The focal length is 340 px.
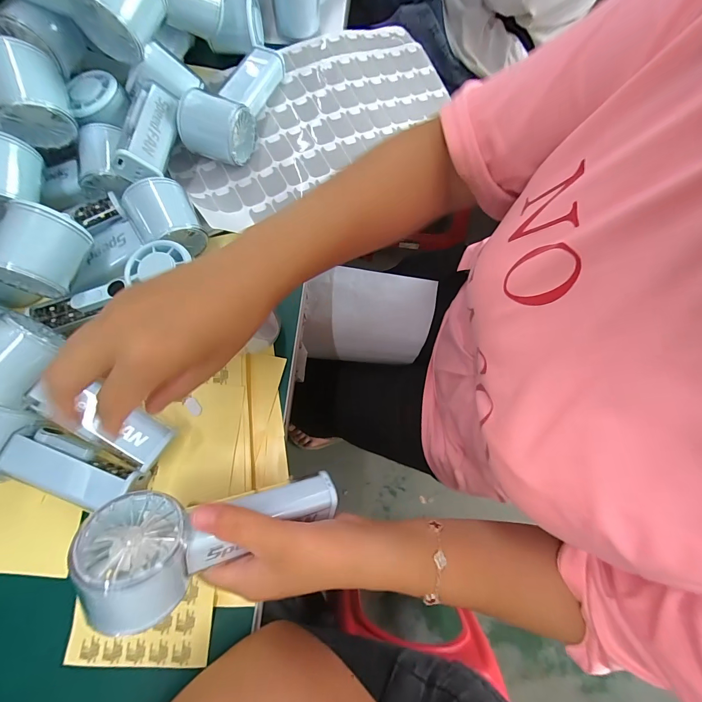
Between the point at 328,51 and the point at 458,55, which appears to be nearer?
the point at 328,51

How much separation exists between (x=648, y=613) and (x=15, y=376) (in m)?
0.438

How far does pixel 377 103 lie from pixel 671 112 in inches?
13.42

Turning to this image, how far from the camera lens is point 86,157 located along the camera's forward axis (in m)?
0.334

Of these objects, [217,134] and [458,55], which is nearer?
[217,134]

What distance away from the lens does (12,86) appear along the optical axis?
27.2 cm

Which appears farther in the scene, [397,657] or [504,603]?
[397,657]

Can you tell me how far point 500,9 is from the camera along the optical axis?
536 millimetres

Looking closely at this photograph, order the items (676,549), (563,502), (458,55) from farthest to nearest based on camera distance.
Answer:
(458,55)
(563,502)
(676,549)

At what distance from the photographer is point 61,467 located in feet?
0.871

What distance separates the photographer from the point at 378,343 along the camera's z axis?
0.509m

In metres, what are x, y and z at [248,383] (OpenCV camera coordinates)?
(-0.094, 0.029, 0.312)

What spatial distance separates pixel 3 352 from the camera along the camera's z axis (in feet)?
0.777

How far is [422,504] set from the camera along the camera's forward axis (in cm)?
96.9

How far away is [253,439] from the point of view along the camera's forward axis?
306 mm

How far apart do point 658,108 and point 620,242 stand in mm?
64

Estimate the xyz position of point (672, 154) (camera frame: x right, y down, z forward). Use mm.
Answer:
(151, -92, 161)

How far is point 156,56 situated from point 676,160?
0.438 metres

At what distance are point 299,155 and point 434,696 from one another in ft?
2.124

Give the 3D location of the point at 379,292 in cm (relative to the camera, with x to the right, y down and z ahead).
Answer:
(3.9, -8.2, 47.9)

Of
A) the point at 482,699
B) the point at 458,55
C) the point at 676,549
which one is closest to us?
the point at 676,549

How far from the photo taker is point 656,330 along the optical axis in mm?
171

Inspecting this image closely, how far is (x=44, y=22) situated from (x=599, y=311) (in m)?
0.522
